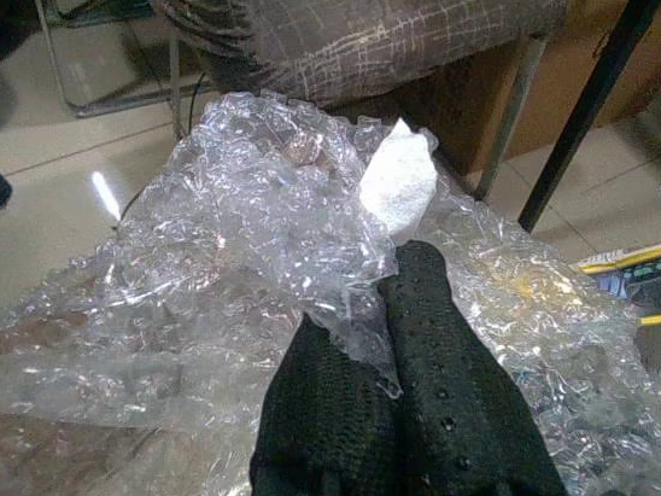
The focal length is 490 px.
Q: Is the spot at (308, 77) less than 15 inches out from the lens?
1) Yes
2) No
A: 2) No
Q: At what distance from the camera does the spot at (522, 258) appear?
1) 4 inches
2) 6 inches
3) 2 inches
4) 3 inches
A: 1) 4 inches
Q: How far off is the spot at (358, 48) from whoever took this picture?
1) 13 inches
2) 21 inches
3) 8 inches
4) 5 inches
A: 2) 21 inches
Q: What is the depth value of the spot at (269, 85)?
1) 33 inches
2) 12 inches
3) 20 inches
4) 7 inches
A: 3) 20 inches
